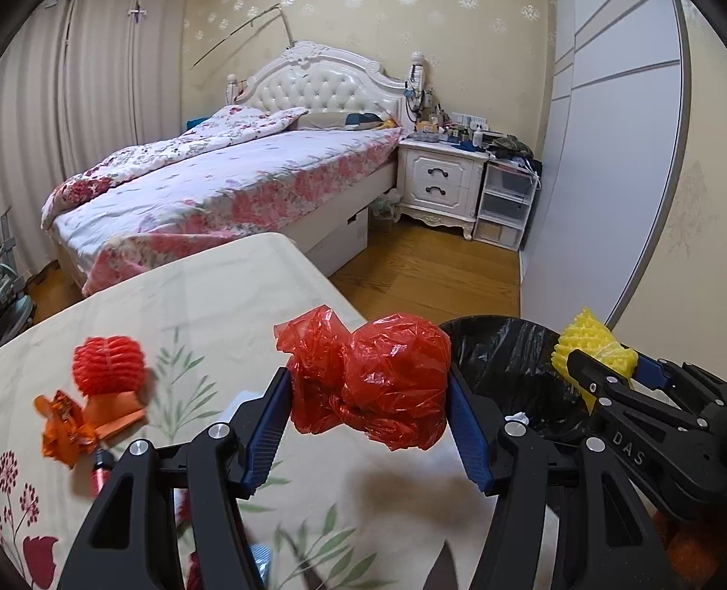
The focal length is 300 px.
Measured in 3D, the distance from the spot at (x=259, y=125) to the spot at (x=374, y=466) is 206.5 centimeters.
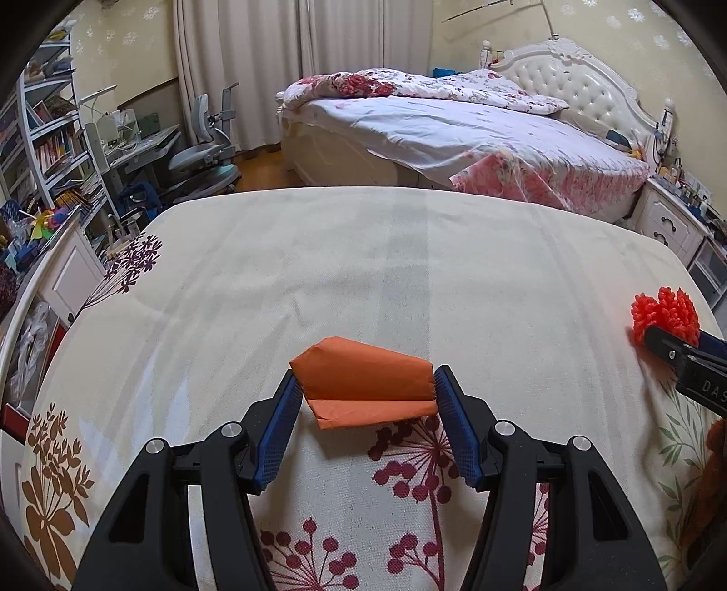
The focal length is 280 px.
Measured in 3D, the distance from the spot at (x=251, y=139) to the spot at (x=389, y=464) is 277.4 centimeters.
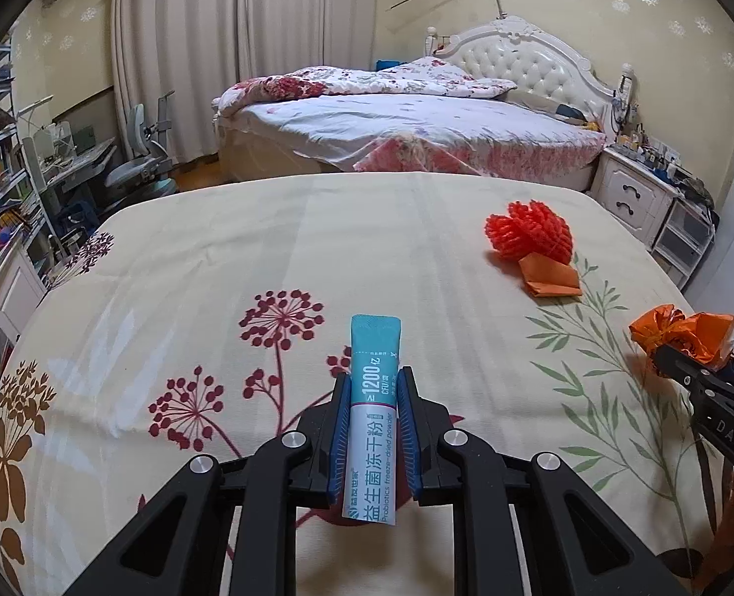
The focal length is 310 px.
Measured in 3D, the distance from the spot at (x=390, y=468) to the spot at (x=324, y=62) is 320.1 centimeters.
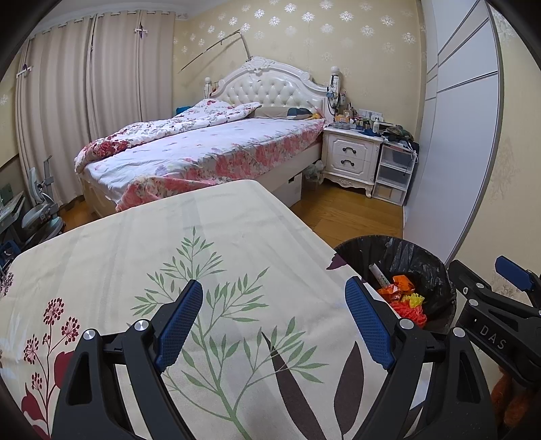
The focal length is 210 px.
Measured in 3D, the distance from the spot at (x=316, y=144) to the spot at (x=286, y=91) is 88.2 centimeters.
